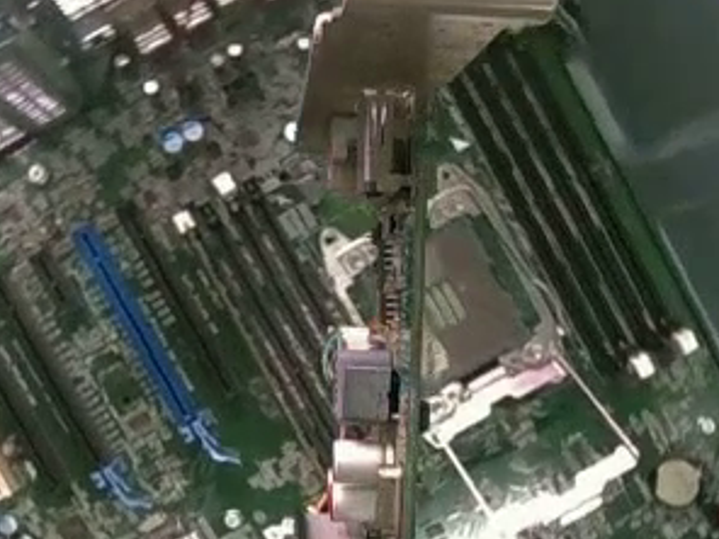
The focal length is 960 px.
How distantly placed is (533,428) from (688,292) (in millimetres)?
85

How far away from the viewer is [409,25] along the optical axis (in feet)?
0.39

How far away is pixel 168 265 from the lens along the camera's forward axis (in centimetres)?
39.5

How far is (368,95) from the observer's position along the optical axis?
140 mm

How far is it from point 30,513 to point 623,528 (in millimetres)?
252

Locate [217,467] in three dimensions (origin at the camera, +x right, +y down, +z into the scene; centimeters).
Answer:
(-6.0, 8.3, 39.4)

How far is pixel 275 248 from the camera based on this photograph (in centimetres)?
39.7

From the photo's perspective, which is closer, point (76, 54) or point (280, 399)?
point (76, 54)

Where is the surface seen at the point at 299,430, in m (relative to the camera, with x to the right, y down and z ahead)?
(-0.025, 0.067, 0.391)

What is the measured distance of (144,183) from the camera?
1.303 feet

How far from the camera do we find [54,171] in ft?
1.30

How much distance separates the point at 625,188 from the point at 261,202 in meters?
0.15

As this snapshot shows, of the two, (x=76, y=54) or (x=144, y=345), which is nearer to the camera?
(x=76, y=54)

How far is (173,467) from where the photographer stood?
39.2 cm

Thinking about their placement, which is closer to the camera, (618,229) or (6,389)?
(6,389)

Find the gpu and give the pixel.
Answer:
[372, 331]

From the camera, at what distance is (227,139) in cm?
40.0

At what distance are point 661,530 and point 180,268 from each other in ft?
0.76
